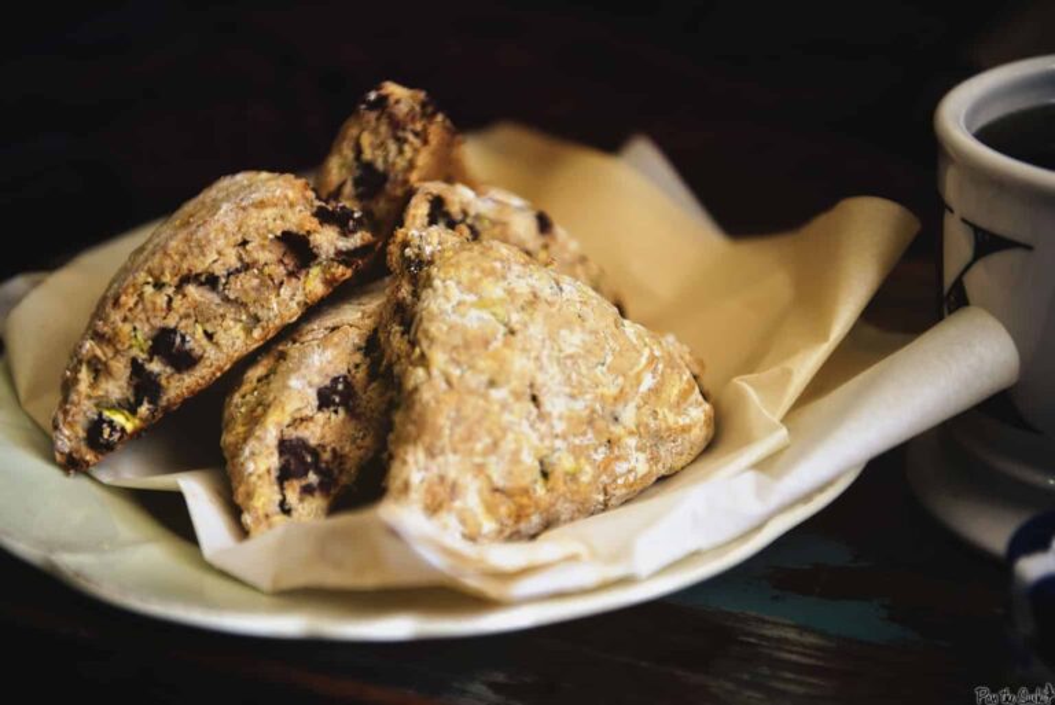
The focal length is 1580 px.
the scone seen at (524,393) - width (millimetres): 71
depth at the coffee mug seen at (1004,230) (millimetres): 344
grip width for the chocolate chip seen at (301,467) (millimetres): 10
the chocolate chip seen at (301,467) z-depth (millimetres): 349
